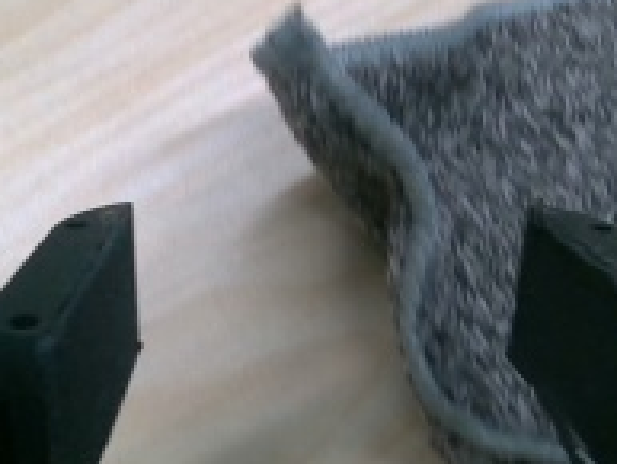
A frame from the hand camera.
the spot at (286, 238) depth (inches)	6.1
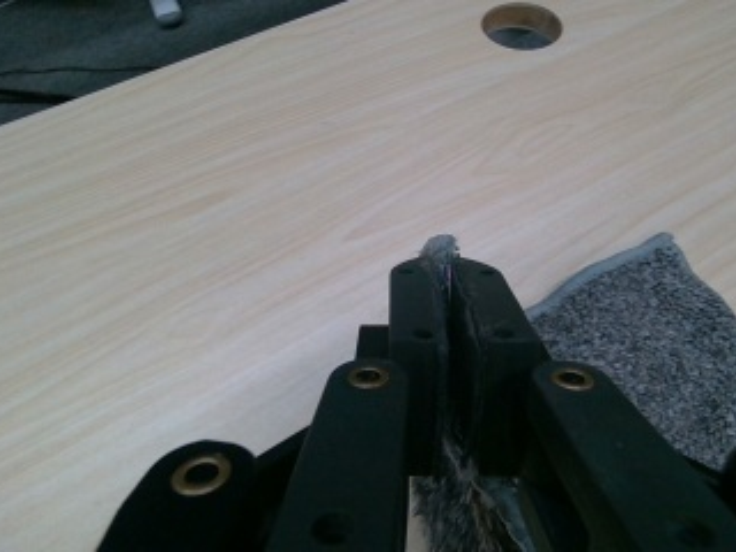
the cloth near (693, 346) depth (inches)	7.2
